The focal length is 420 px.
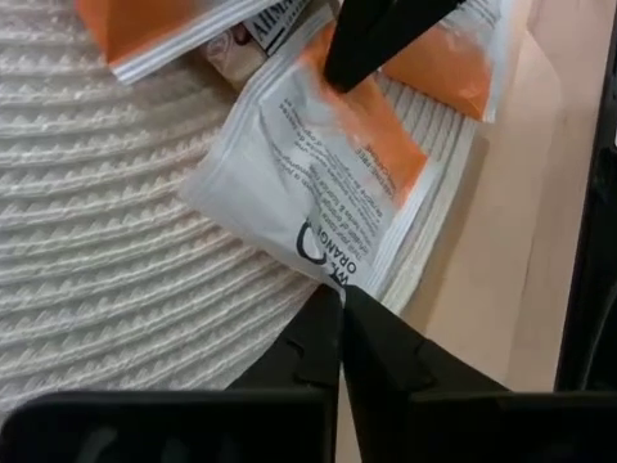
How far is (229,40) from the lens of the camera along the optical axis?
0.324 ft

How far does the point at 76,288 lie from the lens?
0.276 ft

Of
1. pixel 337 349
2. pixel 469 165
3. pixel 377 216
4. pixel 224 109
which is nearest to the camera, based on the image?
pixel 337 349

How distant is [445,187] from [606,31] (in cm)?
20.4

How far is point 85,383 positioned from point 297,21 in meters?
0.10

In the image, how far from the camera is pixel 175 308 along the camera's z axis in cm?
9.7

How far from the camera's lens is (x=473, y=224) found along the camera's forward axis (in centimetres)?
17.2

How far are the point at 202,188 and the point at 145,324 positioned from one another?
0.109 ft

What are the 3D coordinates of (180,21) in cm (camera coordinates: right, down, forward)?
(-2.7, -4.5, 8.8)

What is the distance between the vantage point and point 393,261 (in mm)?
138

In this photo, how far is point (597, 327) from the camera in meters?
0.22

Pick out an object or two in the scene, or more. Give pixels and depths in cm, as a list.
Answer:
- orange-and-white packet [324,180]: 11.6 cm

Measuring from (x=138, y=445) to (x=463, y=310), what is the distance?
15.5 centimetres

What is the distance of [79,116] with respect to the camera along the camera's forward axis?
84mm

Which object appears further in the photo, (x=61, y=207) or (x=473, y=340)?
(x=473, y=340)

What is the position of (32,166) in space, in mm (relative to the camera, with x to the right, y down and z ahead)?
(-53, -12, 79)

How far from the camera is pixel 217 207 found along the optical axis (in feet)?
0.32

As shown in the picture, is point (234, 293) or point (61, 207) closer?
point (61, 207)
